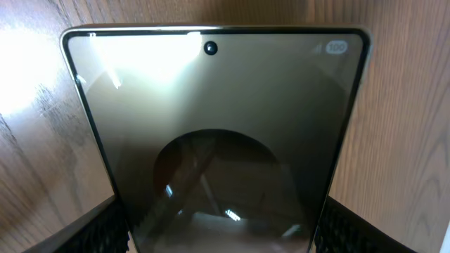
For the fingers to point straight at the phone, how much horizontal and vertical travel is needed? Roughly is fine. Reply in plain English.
Slide 0 cm to the left and 5 cm up.
